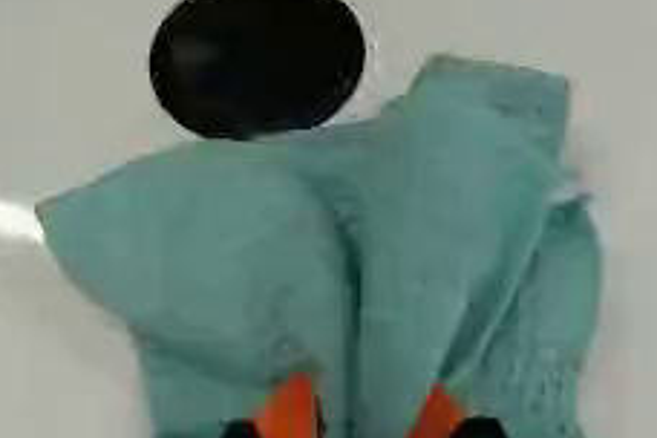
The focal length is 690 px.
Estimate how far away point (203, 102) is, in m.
0.274
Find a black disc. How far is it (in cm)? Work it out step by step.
Location: (260, 56)
Endpoints: (151, 56), (364, 56)
Apparent span = 364 − 151 = 213 px
Actual span ≈ 8.8 cm
Distance from the camera = focal length × actual span / apparent span = 690 × 8.8 / 213 = 28.5 cm
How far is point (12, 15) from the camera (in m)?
0.293
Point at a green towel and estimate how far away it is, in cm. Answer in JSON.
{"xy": [401, 286], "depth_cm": 17.9}
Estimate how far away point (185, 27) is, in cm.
28.8
